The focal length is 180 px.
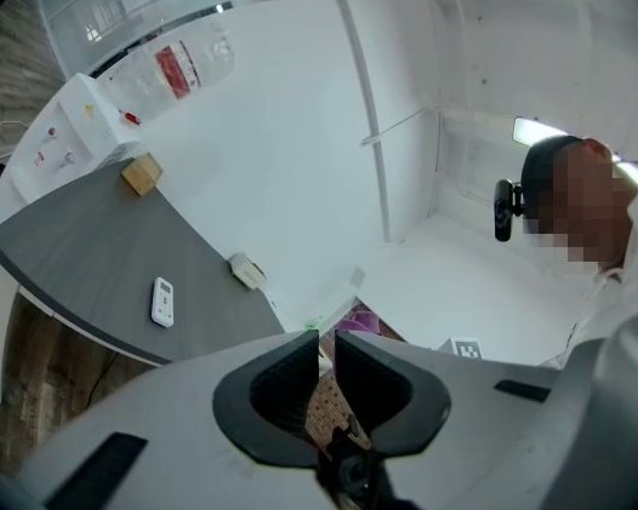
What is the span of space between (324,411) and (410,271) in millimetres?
1730

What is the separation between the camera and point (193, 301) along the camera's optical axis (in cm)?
48.2

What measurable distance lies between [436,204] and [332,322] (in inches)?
84.77

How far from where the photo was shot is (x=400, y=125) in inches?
49.01

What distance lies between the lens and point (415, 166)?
64.13 inches

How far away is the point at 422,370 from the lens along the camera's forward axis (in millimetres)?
64

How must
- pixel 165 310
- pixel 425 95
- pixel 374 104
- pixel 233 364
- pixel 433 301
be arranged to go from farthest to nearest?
pixel 433 301 > pixel 425 95 > pixel 374 104 > pixel 165 310 > pixel 233 364

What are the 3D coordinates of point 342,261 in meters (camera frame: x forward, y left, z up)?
(1.785, -0.232, -0.060)

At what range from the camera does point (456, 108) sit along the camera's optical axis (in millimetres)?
1317

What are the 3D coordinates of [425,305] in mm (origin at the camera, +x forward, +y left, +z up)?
(1782, -1133, -560)

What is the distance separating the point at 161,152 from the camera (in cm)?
59.3

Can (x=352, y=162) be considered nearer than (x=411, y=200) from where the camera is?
Yes

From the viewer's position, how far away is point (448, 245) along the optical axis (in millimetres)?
2059

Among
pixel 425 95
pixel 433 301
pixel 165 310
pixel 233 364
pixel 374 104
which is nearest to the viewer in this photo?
pixel 233 364

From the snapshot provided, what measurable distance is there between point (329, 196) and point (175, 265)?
41.18 inches

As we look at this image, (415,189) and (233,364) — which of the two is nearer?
(233,364)

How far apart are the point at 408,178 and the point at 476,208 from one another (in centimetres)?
113.5

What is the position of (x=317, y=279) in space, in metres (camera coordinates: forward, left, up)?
(1.696, 0.017, -0.226)

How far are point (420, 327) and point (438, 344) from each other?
250 millimetres

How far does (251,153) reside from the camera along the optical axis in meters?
0.832

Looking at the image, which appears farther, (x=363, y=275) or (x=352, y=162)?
(x=363, y=275)

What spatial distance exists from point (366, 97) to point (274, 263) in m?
1.356

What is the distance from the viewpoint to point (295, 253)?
1379 mm
